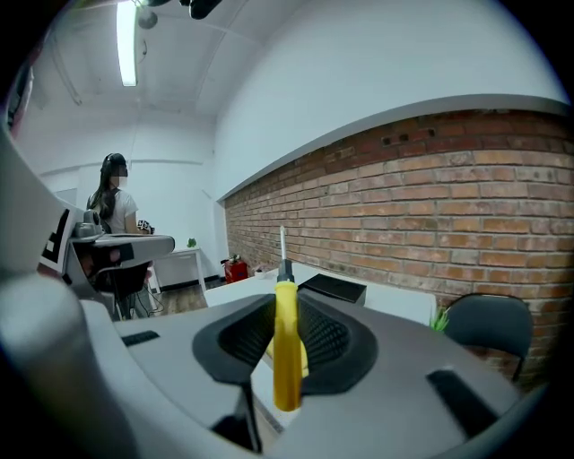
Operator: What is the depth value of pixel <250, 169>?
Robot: I'd say 103.3 centimetres.
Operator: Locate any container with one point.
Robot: <334, 287>
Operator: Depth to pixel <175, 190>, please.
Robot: I'd say 176.5 centimetres.
